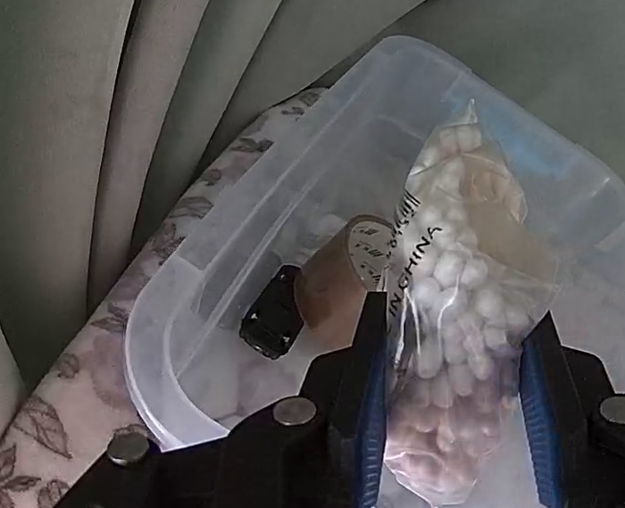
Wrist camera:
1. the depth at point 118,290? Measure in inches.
14.0in
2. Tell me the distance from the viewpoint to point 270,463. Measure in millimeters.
74mm
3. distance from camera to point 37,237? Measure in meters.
0.322m
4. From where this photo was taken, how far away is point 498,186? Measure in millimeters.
115mm
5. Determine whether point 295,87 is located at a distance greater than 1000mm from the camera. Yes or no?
No
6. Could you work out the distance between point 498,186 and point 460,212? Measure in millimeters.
14mm
